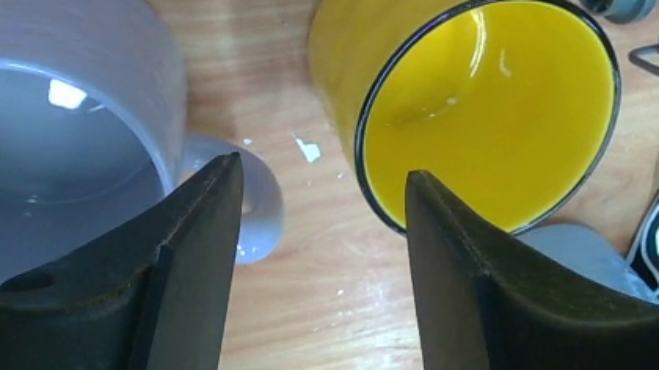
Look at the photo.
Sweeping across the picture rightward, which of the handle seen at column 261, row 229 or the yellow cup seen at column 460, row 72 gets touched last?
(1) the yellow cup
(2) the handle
1
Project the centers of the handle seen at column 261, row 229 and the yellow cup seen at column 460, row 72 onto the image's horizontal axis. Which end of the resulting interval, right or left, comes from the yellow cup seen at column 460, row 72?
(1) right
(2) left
1
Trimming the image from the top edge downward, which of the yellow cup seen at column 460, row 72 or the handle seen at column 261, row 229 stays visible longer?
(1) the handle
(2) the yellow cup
1
